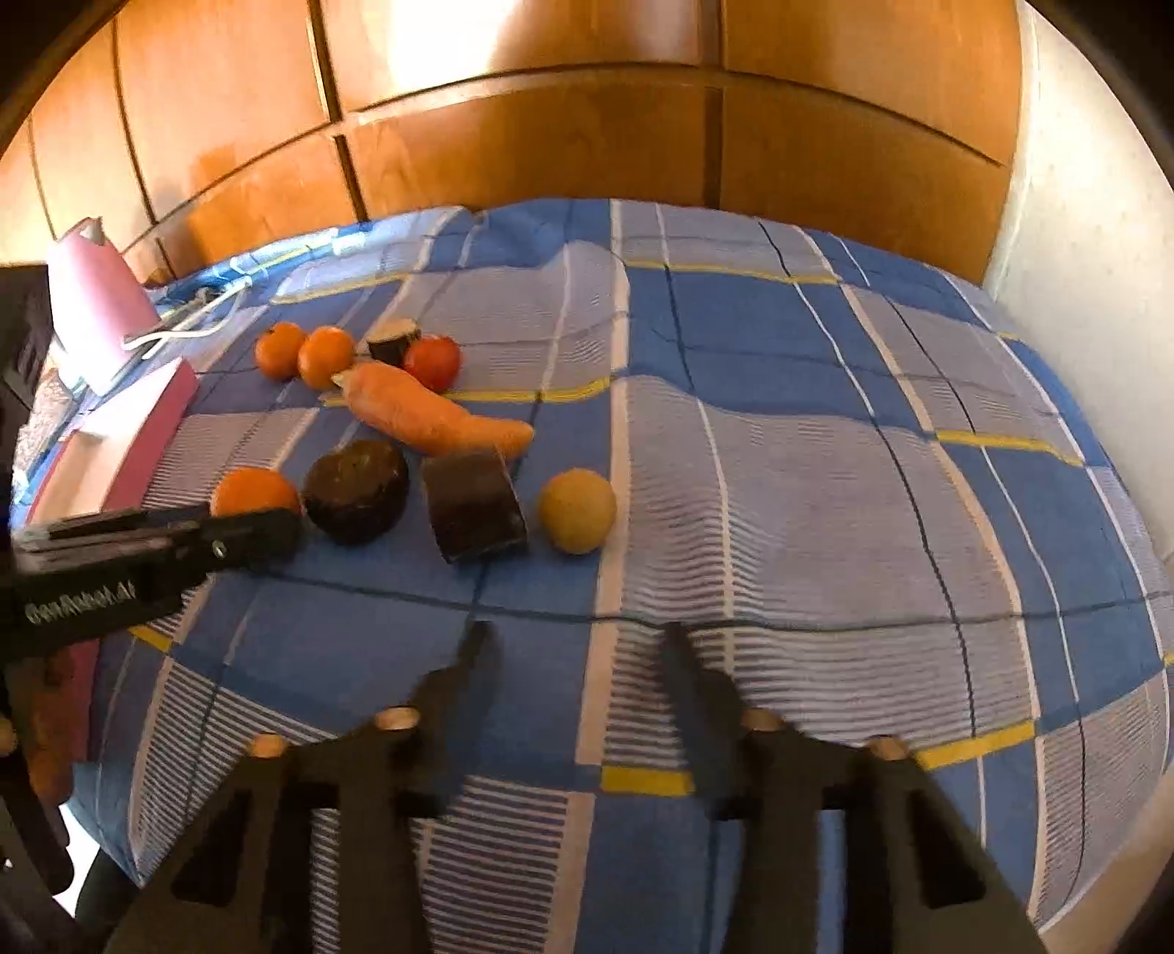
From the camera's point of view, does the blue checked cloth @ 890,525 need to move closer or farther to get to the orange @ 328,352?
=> Farther
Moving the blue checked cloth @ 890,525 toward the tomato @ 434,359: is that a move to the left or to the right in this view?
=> Left
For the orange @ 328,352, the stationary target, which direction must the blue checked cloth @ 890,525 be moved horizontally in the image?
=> Left
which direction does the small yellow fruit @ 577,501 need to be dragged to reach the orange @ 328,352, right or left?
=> Left
